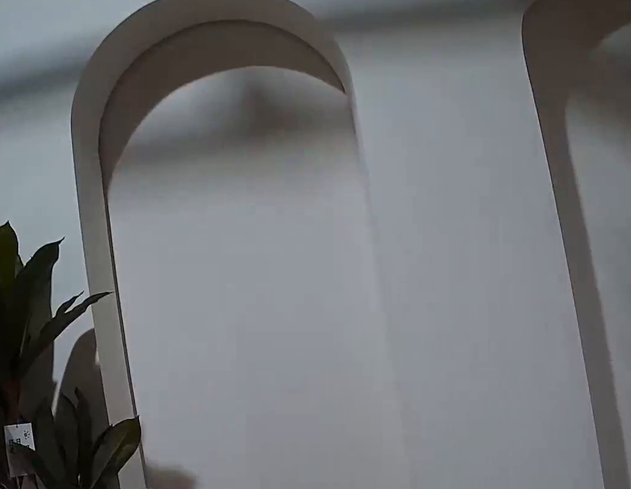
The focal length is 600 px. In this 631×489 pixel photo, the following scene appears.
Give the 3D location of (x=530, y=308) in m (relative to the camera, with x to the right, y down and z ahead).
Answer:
(0.572, 0.155, 1.541)

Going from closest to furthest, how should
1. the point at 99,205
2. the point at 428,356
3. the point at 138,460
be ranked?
the point at 428,356
the point at 138,460
the point at 99,205

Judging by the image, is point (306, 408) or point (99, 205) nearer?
point (306, 408)

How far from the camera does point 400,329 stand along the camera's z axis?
5.098ft

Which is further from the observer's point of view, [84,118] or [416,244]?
[84,118]

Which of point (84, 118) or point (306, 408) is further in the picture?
point (84, 118)

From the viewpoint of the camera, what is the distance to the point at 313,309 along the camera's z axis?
69.67 inches

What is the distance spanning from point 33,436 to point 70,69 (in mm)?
1032

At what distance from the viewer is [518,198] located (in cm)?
161.4

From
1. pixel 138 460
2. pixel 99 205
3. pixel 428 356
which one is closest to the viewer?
pixel 428 356

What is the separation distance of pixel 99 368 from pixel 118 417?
15.1cm

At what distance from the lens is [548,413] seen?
1.472 meters

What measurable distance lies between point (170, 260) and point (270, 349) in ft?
1.331

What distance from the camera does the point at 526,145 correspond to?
1.647 m

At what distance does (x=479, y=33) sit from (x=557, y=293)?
769mm

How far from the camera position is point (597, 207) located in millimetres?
1791

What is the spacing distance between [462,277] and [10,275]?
43.99 inches

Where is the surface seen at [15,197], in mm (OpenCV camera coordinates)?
(-838, -145, 1708)

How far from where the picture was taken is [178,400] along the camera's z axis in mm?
1738

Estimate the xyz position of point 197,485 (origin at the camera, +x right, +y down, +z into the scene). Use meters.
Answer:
(-0.362, 0.693, 1.675)

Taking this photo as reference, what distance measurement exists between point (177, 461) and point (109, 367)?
345mm

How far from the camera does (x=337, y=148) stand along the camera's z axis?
1879 mm

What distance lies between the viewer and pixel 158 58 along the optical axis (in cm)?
199.2
